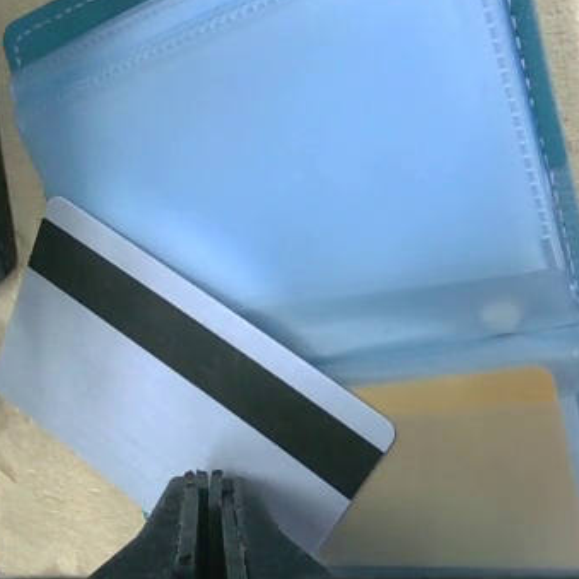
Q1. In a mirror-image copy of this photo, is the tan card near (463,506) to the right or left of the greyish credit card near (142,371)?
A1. Left.

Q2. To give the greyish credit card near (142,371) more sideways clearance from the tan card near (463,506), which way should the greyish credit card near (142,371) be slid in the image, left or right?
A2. Left.

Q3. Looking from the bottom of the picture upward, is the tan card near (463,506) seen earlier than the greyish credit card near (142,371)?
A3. Yes.

